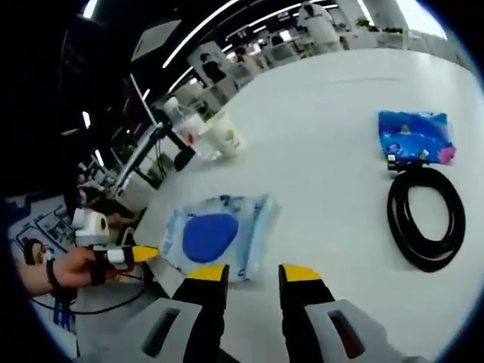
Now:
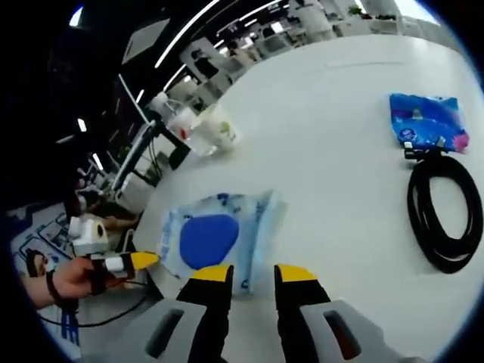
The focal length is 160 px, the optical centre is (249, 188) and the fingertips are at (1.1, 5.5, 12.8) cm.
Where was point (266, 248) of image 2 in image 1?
[262, 245]
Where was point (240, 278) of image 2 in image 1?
[237, 269]
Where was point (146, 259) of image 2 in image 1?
[146, 253]
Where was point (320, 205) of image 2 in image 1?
[310, 208]
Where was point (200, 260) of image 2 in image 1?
[202, 254]
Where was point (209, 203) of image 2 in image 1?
[212, 203]
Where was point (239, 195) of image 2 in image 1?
[240, 197]
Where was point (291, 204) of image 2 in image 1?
[285, 207]
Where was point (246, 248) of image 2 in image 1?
[244, 244]
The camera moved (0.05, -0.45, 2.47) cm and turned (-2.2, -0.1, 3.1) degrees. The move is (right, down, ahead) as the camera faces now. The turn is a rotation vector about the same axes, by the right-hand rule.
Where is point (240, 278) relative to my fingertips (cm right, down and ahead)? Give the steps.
Same point in image 1: (237, 269)
Lens distortion: too large to triangulate
Depth ~ 13.6 cm
Right of the camera ~ -0.9 cm
Down from the camera ~ 8.6 cm
From the fingertips = (right, down, depth) - fingertips = (-0.9, 8.6, 13.6) - (1.1, 5.5, 12.8) = (-2.0, 3.1, 0.8) cm
Is that point where the fingertips would close? no
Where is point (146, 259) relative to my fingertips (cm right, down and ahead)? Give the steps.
Same point in image 1: (146, 253)
Lens distortion: too large to triangulate
Depth ~ 20.0 cm
Right of the camera ~ -16.7 cm
Down from the camera ~ 11.5 cm
From the fingertips = (right, down, depth) - fingertips = (-16.7, 11.5, 20.0) - (1.1, 5.5, 12.8) = (-17.8, 6.0, 7.2) cm
Is that point where the fingertips would close? no
